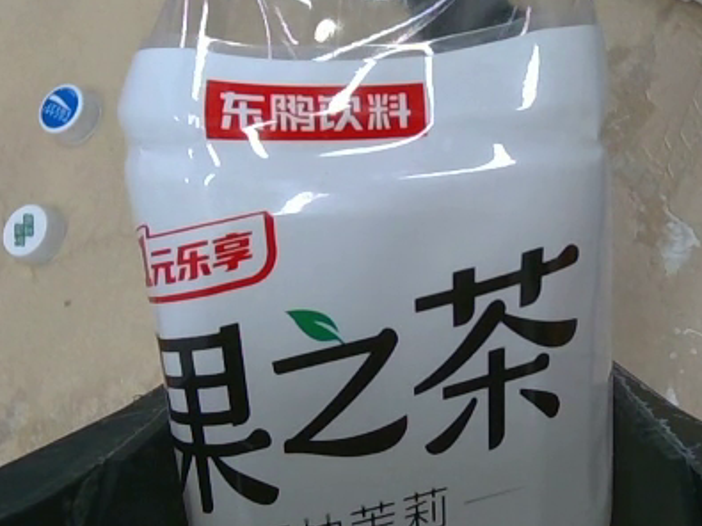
If I exchange the positions of the bottle @ (363,95) and the white cap @ (32,233), which way does the bottle @ (363,95) travel in this photo, left or right?
Answer:
left
To push the white cap @ (32,233) away from the bottle @ (363,95), which side of the white cap @ (32,233) does my hand go on, right or left, from the camera's view?
Answer:
right
Pulled directly away from the camera, would the bottle @ (363,95) lead the way ahead of the white cap @ (32,233)?
Answer:
no
